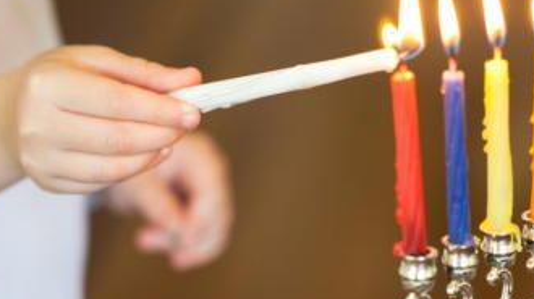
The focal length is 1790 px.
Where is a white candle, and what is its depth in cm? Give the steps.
Pixel: (285, 80)
Endpoints: (170, 96), (397, 57)
Span in pixels = sqrt((397 - 170)^2 + (96 - 57)^2) = 230 px
Real span: about 8.5 cm
Depth = focal length * real span / span in pixels = 1790 * 8.5 / 230 = 66.2 cm
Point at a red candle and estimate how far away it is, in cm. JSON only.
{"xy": [406, 117], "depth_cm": 64.7}
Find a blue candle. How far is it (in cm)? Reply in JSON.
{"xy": [455, 130], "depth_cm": 66.0}
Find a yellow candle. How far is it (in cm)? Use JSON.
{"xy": [497, 113], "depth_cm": 67.2}
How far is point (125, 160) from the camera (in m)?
0.71
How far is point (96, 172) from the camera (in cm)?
71.0
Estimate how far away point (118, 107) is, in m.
0.69
